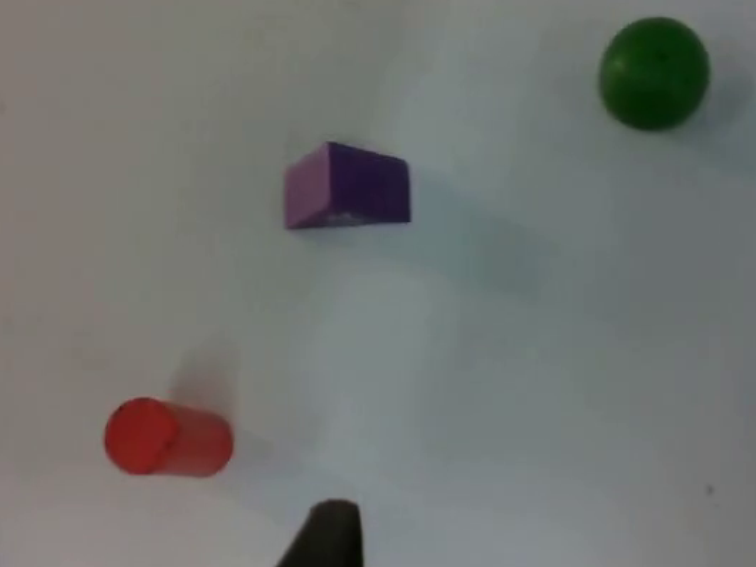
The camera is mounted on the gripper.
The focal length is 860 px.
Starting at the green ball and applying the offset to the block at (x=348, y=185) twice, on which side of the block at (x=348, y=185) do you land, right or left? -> Left
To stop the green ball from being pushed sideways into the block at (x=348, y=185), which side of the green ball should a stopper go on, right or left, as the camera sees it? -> Left
